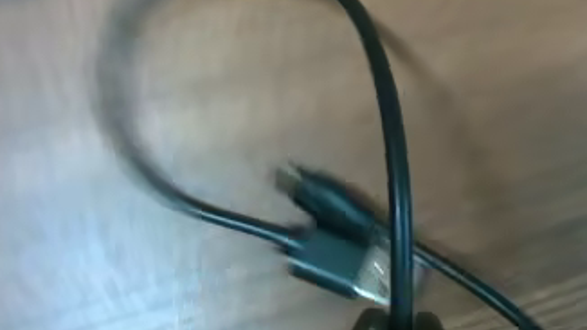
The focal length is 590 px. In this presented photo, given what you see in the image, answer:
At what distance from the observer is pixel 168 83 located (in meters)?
0.163

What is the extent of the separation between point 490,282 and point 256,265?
61 mm

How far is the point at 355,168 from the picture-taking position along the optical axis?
0.512 feet

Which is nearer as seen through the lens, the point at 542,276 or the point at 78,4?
the point at 542,276

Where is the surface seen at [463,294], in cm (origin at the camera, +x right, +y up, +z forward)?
(4.4, -3.4, 14.9)

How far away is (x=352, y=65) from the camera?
160 millimetres

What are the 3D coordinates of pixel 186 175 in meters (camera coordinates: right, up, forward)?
(-0.027, -0.003, 0.159)

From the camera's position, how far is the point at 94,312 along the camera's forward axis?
15.6 cm

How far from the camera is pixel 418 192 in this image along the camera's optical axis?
15.3 centimetres

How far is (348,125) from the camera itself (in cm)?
15.8

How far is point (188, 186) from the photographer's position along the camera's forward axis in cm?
15.8

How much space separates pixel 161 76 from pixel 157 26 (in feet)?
0.047

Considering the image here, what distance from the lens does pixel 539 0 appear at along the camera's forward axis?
0.159 m

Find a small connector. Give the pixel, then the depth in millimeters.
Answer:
(341, 264), 149 millimeters

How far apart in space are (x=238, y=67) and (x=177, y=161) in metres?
0.029

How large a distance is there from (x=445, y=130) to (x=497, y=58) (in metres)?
0.026
